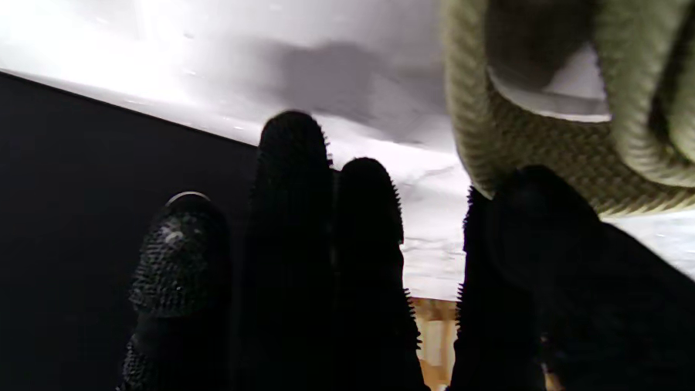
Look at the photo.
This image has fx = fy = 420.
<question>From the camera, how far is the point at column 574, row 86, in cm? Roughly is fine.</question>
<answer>11 cm</answer>
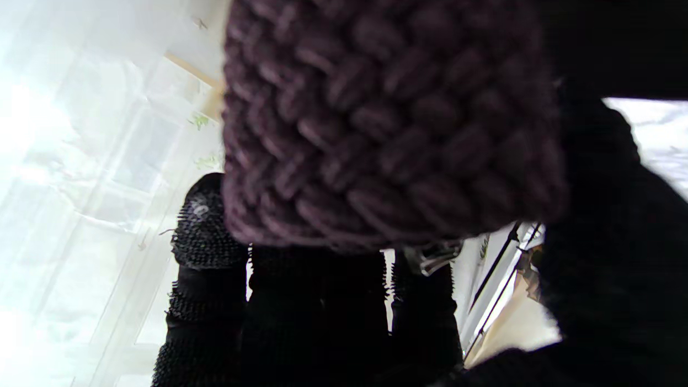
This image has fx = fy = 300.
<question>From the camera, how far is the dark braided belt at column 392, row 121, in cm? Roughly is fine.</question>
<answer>5 cm</answer>
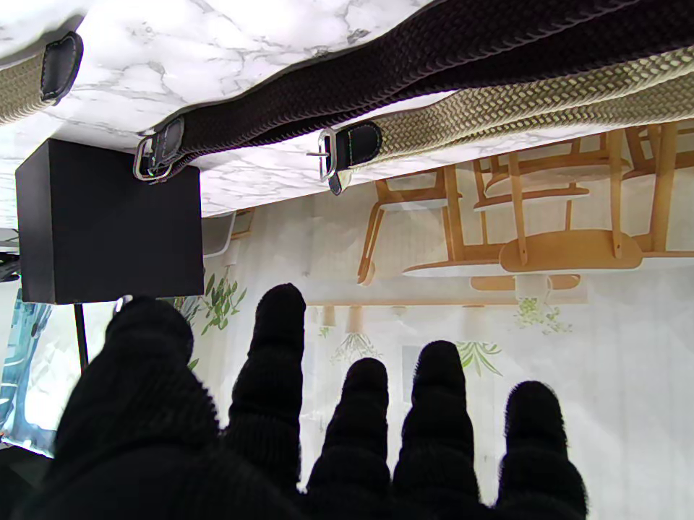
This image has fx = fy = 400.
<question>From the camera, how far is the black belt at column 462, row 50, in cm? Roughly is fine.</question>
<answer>18 cm</answer>
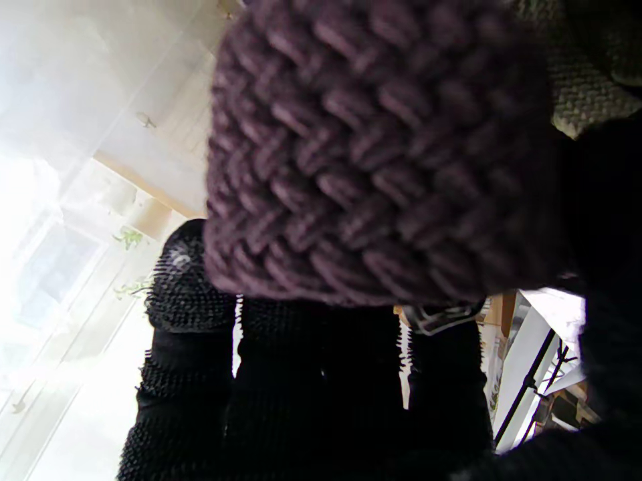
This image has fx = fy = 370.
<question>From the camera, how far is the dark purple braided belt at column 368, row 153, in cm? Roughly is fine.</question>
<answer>5 cm</answer>
